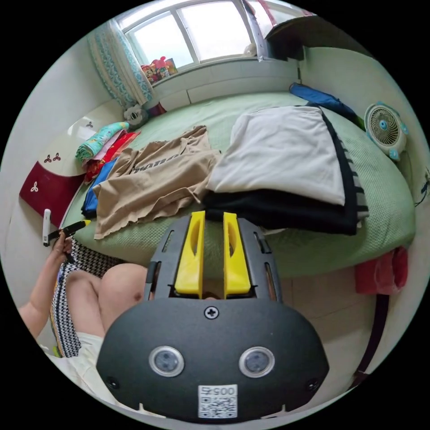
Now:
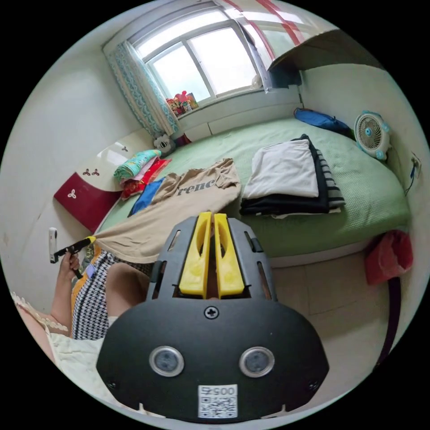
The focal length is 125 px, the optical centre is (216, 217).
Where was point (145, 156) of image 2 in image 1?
[109, 130]
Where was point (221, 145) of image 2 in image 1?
[197, 113]
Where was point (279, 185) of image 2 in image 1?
[276, 173]
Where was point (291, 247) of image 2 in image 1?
[282, 276]
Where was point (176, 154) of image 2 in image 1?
[147, 126]
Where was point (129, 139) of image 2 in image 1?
[96, 113]
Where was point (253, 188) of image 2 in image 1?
[227, 173]
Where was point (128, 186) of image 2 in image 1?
[91, 168]
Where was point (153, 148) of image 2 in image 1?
[122, 120]
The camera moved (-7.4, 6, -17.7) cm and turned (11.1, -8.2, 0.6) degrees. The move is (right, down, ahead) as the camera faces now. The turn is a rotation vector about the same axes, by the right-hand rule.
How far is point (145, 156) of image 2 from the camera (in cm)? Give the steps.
Match in image 1: (109, 130)
Lens distortion: too large to triangulate
Depth by eye ≈ 113.9 cm
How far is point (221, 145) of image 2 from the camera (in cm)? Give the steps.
Match in image 1: (197, 113)
Lens distortion: too large to triangulate
Depth by eye ≈ 109.2 cm
